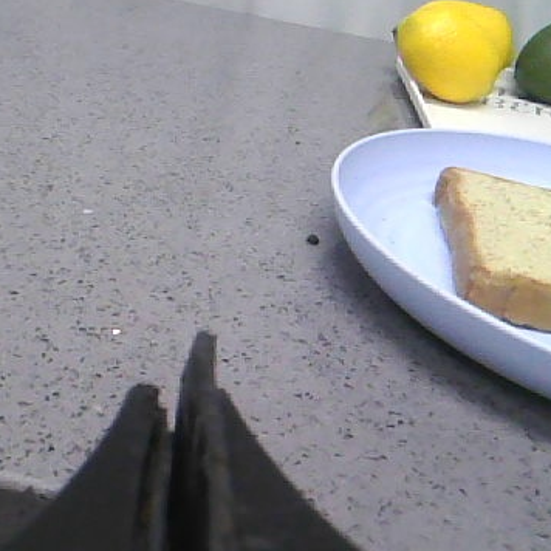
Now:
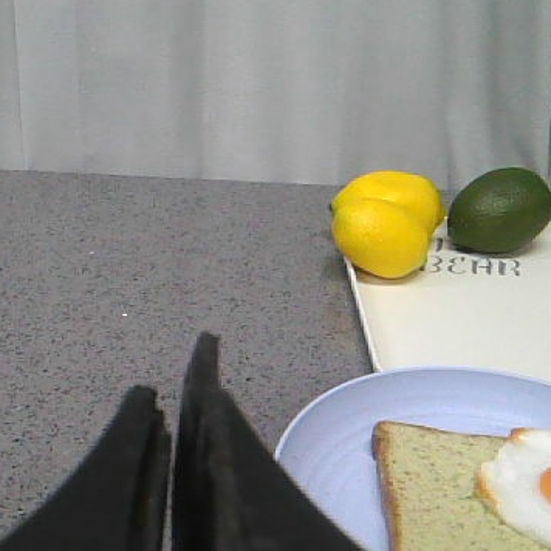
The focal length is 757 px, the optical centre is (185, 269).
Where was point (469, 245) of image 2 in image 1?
[535, 92]
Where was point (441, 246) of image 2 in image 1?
[504, 93]
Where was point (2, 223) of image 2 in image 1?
[39, 7]
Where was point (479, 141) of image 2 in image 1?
[549, 15]
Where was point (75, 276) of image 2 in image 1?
[114, 51]
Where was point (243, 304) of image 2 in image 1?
[293, 96]
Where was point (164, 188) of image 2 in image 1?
[212, 15]
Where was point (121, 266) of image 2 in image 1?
[164, 54]
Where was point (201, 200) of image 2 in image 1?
[250, 29]
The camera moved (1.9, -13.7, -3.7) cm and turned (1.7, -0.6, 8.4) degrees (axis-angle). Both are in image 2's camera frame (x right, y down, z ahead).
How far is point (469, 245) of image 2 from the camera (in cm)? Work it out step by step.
In image 1: (535, 92)
Lens distortion: small
With the camera's turn undone = (535, 92) rotated by (-1.7, 0.6, -8.4) degrees = (514, 65)
Disparity in y = 65 - 245 = -180 px
Pixels from centre = 65 - 269 = -204 px
Depth = (focal length * move down - pixels from centre * move ahead) / disparity = (757 * (-13.7) - (-204) * (-3.7)) / (-180) = (-10370.9 - 754.8) / (-180) = -11125.7 / (-180) = 61.8 cm
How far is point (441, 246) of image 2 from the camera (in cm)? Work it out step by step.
In image 1: (504, 93)
Lens distortion: small
With the camera's turn undone = (504, 93) rotated by (-1.7, 0.6, -8.4) degrees = (484, 71)
Disparity in y = 71 - 246 = -175 px
Pixels from centre = 71 - 269 = -198 px
Depth = (focal length * move down - pixels from centre * move ahead) / disparity = (757 * (-13.7) - (-198) * (-3.7)) / (-175) = (-10370.9 - 732.6) / (-175) = -11103.5 / (-175) = 63.4 cm
